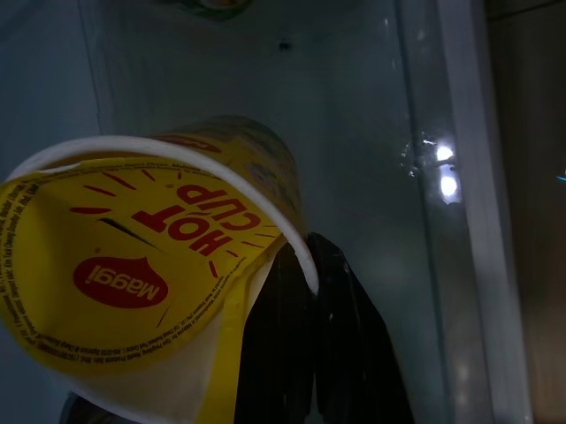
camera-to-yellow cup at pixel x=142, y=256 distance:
11.5 cm.
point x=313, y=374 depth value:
6.9 cm.
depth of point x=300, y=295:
7.5 cm.
